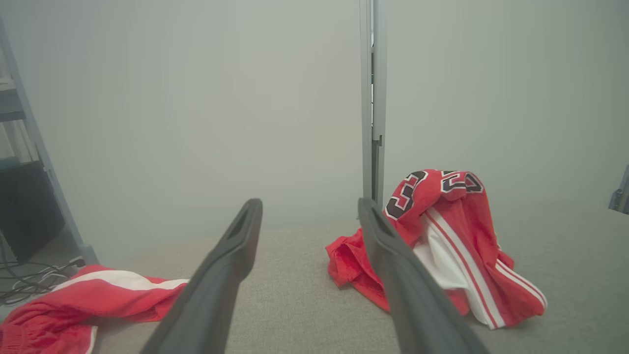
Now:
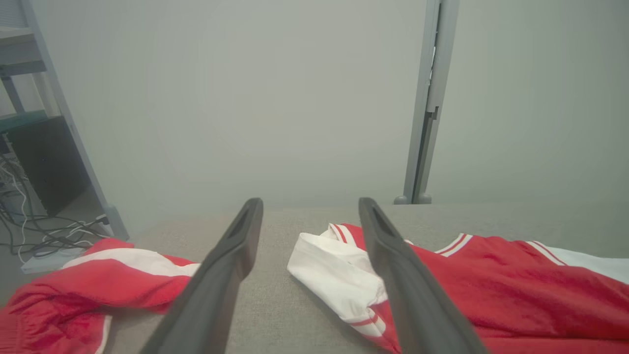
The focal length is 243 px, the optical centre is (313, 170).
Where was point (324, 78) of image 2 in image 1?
[283, 116]
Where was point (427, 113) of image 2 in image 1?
[374, 141]
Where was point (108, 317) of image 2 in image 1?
[94, 327]
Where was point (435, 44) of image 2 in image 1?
[372, 82]
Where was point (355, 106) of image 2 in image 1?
[312, 138]
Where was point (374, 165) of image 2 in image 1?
[334, 188]
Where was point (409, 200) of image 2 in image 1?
hidden
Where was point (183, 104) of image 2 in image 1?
[157, 145]
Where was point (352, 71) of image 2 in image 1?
[306, 109]
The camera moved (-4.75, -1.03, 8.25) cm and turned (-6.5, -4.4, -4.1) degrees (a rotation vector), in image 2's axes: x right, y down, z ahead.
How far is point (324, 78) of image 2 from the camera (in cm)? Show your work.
Match in image 1: (283, 116)
Lens distortion: small
With the camera's turn undone = (283, 116) rotated by (6.5, 4.4, 4.1) degrees = (306, 85)
Disparity in x = 306 - 324 = -18 px
Pixels from centre = 306 - 313 = -7 px
Depth = (focal length × move right - pixels from centre × move ahead) / disparity = (243 × (-4.75) - (-7) × 8.25) / (-18) = (-1154.25 - (-57.75)) / (-18) = -1096.5 / (-18) = 60.9 cm
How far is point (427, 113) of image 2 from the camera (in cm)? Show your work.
Match in image 1: (374, 141)
Lens distortion: small
With the camera's turn undone = (374, 141) rotated by (6.5, 4.4, 4.1) degrees = (399, 117)
Disparity in x = 399 - 427 = -28 px
Pixels from centre = 399 - 313 = 86 px
Depth = (focal length × move right - pixels from centre × move ahead) / disparity = (243 × (-4.75) - 86 × 8.25) / (-28) = (-1154.25 - 709.5) / (-28) = -1863.75 / (-28) = 66.6 cm
